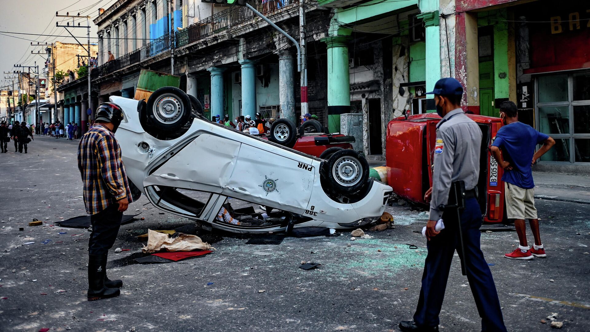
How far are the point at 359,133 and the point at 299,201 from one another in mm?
12145

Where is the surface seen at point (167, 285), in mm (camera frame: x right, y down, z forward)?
(-1230, 1150, 4723)

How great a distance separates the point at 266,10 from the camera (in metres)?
22.0

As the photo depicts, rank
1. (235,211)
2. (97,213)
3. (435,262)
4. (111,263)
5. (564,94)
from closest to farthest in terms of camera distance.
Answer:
(435,262) → (97,213) → (111,263) → (235,211) → (564,94)

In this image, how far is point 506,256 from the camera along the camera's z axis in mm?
5566

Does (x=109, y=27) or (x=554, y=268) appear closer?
(x=554, y=268)

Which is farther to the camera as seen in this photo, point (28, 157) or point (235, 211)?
point (28, 157)

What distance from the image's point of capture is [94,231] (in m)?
4.46

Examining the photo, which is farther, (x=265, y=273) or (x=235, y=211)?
(x=235, y=211)

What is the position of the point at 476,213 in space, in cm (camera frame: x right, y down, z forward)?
(124, 33, 335)

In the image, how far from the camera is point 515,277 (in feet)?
15.9

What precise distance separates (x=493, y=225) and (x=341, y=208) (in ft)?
8.16

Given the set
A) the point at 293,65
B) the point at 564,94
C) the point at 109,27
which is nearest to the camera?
the point at 564,94

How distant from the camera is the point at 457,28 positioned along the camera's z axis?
1423 cm

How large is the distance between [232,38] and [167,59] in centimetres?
972

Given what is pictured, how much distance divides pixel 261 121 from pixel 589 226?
14.7m

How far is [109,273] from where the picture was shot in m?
5.17

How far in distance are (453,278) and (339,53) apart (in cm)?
1480

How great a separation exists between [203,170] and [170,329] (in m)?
2.88

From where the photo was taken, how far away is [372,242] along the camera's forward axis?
6.45m

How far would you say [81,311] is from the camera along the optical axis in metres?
4.06

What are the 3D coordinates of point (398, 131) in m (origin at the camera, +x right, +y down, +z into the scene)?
(1.94, -0.64, 9.21)

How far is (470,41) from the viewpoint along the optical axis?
14242 millimetres
